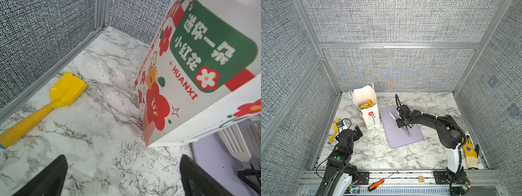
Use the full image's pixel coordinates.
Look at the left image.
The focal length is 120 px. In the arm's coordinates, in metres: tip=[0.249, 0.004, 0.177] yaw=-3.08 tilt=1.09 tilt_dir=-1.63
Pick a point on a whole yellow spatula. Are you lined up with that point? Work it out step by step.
Whole yellow spatula: pixel (62, 93)
Going straight down, the gripper lands at: (100, 174)
Offset right in the picture ≈ -0.113 m
Offset up in the picture ≈ 0.162 m
Picture right, in the arm's axes = (cos(yaw), sin(yaw)) = (cos(-3.08), sin(-3.08)) = (-0.998, -0.062)
Picture up, in the arm's axes = (-sin(yaw), cos(yaw)) = (0.062, -0.998)
Move = offset right · picture right + offset up · picture up = -0.113 · (-0.998, -0.062) + 0.162 · (0.062, -0.998) = (0.123, -0.155) m
Target = tip + move = (0.249, 0.004) + (0.123, -0.155) = (0.372, -0.151) m
Length of the move = √(0.123² + (-0.155)²) = 0.198 m
Lined up (within 0.02 m)? 0.198 ≥ 0.02, so no
